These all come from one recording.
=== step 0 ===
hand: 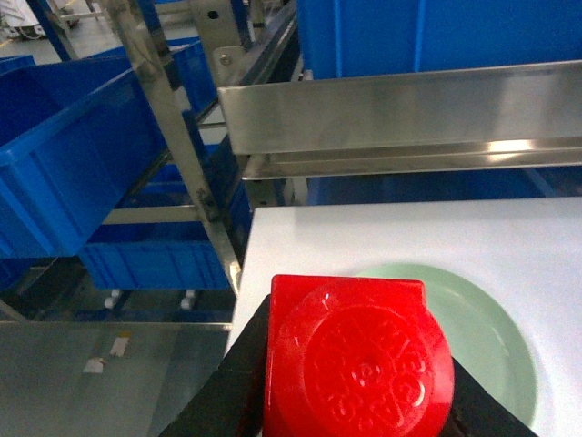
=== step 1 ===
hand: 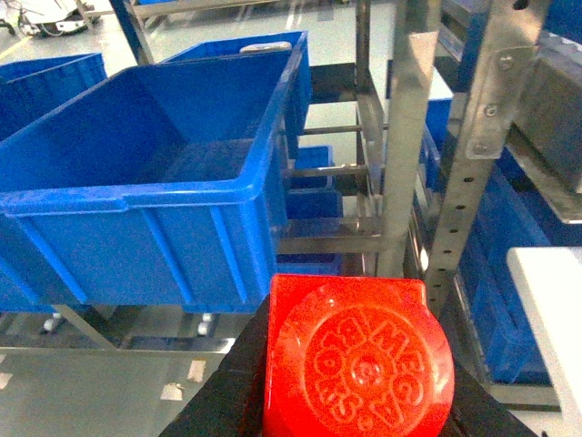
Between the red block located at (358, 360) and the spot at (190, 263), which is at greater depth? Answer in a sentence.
It would be the spot at (190, 263).
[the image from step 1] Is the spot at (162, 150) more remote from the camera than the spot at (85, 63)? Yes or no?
No
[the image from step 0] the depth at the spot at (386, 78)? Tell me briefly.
Roughly 31.4 centimeters from the viewpoint.
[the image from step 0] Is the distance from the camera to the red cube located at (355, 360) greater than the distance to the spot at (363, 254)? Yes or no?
No
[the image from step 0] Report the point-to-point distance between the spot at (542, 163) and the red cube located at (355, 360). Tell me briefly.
Roughly 38.7 centimeters.
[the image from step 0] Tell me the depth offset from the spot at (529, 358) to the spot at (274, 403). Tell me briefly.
Close to -24.0 centimeters.
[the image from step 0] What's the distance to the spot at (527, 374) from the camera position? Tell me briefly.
Close to 29.7 centimeters.
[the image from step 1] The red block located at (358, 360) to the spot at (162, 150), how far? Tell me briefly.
Roughly 79.8 centimeters.
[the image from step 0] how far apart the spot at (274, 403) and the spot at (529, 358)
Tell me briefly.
About 32.1 centimeters, straight-line.
